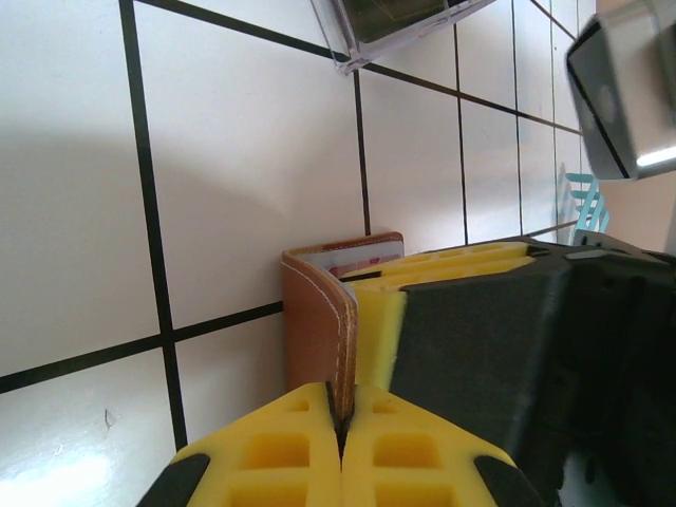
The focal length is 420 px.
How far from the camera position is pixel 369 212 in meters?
0.20

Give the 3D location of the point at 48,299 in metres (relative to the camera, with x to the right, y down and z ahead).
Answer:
(-0.072, 0.011, 0.104)

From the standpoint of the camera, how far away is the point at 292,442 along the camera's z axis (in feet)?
0.23

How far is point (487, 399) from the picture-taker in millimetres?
101

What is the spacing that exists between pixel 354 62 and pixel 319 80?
2.0 cm

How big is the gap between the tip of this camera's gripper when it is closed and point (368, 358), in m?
0.02

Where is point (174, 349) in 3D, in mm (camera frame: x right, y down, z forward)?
(-50, 29, 128)

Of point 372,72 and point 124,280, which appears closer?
point 124,280

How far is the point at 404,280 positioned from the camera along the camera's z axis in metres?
0.12

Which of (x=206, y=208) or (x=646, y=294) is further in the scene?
(x=206, y=208)

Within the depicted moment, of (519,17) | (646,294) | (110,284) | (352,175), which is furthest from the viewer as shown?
(519,17)

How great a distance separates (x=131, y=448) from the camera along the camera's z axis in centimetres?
11.9

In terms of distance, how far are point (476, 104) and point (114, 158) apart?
23.8cm

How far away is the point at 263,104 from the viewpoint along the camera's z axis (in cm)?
15.1

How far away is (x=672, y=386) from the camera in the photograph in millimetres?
88

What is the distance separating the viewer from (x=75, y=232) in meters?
0.11

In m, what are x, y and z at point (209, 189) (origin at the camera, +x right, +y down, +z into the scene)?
(-0.041, -0.022, 0.136)

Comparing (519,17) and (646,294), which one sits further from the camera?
(519,17)

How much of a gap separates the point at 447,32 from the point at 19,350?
0.26 meters

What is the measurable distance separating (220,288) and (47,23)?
3.33 inches

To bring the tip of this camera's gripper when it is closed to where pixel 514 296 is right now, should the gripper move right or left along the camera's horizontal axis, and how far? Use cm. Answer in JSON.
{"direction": "right", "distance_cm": 4.0}

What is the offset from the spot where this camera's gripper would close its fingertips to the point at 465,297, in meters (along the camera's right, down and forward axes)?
(0.029, -0.024, 0.005)

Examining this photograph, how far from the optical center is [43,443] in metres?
0.10

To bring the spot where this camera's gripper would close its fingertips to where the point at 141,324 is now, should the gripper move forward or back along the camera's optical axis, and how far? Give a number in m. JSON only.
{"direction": "forward", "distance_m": 0.027}

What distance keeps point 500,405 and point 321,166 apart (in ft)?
0.37

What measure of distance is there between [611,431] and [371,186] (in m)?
0.13

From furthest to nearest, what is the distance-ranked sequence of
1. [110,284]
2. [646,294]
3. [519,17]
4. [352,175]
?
[519,17]
[352,175]
[110,284]
[646,294]
